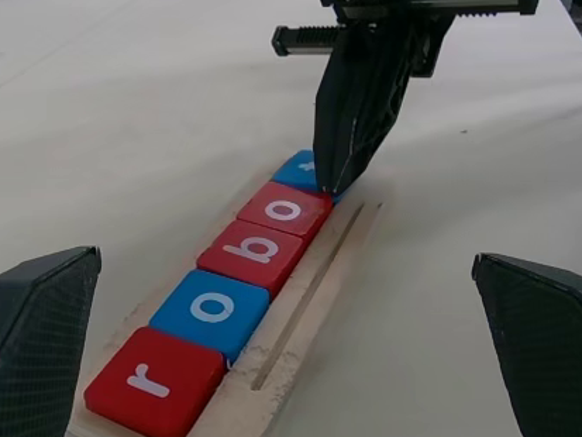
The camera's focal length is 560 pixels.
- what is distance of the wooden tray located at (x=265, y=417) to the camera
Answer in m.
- Approximately 0.15 m.
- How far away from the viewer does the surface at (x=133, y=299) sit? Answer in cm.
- Approximately 21 cm.
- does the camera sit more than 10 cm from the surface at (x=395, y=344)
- Yes.
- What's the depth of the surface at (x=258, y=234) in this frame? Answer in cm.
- Approximately 22 cm.
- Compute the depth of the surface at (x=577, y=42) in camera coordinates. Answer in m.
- Approximately 0.46 m.
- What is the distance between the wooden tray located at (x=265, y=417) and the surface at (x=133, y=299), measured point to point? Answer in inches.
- Approximately 3 in.
